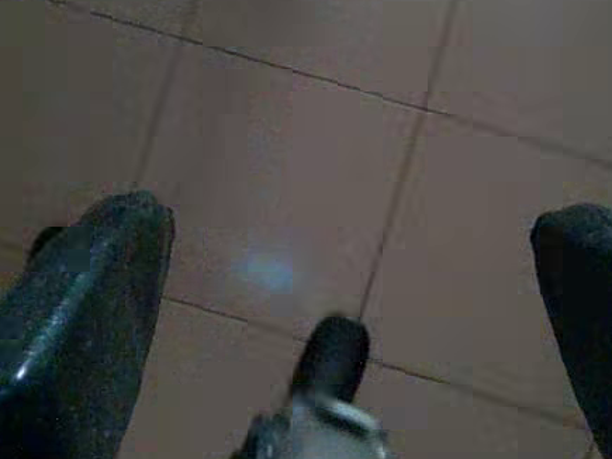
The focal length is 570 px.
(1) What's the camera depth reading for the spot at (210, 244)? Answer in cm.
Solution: 65.3
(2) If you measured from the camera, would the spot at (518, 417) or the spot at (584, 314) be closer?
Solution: spot at (584, 314)
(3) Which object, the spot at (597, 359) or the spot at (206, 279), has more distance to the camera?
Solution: spot at (206, 279)
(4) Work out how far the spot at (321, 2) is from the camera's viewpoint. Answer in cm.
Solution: 65.2
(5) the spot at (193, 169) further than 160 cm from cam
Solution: no
